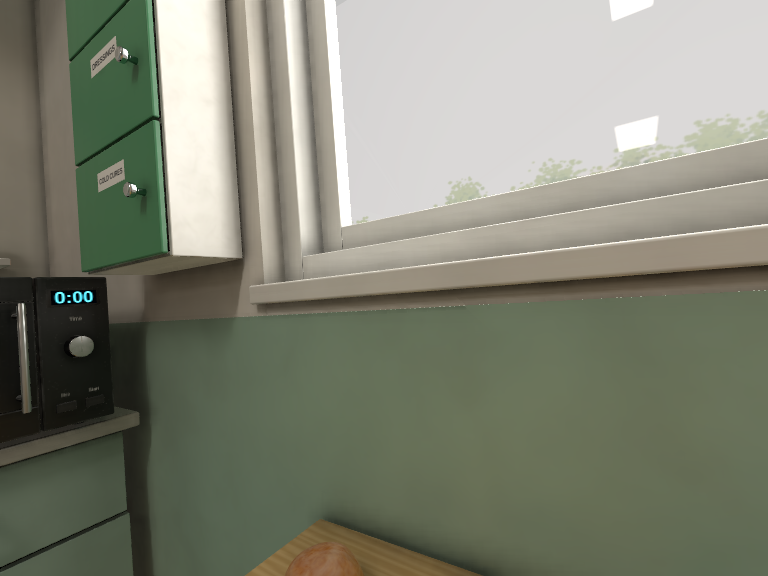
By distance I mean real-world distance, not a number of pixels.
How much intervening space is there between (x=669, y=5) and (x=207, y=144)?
19.894 feet

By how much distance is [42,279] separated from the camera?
0.69m

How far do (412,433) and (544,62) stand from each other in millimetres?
6115

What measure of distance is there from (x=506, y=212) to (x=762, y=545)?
0.39 metres

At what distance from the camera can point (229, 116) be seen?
66.2 cm

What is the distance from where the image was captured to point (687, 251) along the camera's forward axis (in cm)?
31.9

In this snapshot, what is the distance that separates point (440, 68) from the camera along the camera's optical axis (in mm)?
6062

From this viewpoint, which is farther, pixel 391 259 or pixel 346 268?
pixel 346 268

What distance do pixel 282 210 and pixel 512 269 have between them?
433mm

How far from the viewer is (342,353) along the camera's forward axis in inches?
21.58

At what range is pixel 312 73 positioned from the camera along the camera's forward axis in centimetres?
69.8

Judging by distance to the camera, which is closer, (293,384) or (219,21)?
(293,384)

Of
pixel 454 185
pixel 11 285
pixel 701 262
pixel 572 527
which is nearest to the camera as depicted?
pixel 701 262

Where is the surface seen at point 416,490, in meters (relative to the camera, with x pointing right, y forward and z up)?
(0.041, 0.487, -0.255)

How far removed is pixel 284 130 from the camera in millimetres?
669

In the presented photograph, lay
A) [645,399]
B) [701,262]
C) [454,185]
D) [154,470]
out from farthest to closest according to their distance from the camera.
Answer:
[454,185] > [154,470] > [645,399] > [701,262]

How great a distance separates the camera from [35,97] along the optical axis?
119.9cm

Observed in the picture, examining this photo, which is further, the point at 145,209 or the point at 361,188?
the point at 361,188

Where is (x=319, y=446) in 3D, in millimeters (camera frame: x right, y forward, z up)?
(-97, 578, -237)

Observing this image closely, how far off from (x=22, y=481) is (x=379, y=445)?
2.201ft

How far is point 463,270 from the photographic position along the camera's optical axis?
42.8cm

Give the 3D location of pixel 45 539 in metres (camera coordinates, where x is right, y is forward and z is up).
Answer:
(-0.618, 0.705, -0.459)

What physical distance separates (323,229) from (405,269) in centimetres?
27.4
